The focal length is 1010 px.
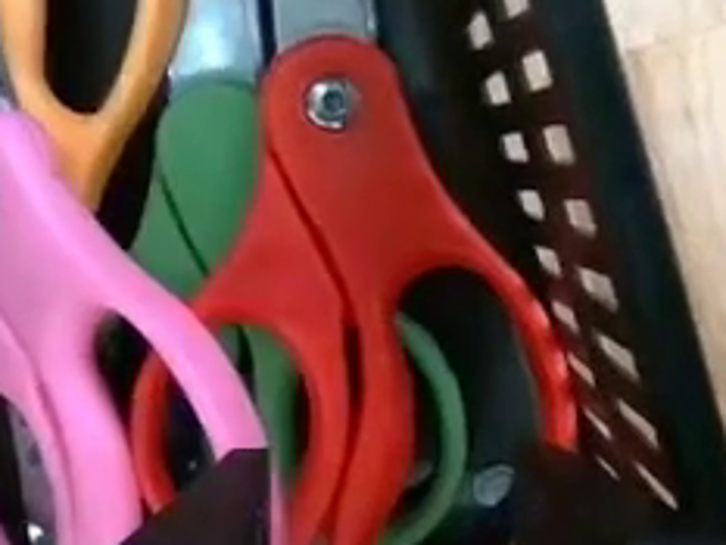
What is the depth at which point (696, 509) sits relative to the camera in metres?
0.09

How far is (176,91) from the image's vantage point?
127 mm

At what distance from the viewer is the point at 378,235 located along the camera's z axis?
0.390 ft

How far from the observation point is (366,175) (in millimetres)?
118

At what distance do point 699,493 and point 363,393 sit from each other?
0.04 metres

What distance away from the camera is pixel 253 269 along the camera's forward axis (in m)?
0.12

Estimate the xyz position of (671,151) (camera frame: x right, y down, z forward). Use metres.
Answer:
(0.040, -0.016, 0.134)

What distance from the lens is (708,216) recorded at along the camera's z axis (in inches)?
5.31

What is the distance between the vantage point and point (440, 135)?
134 millimetres

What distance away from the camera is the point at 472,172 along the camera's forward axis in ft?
0.44

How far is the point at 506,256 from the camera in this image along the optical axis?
0.13 meters

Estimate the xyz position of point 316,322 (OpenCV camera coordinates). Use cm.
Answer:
(-0.6, 0.6, 12.0)

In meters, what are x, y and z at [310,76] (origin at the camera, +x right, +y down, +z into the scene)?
(-0.006, -0.022, 0.117)
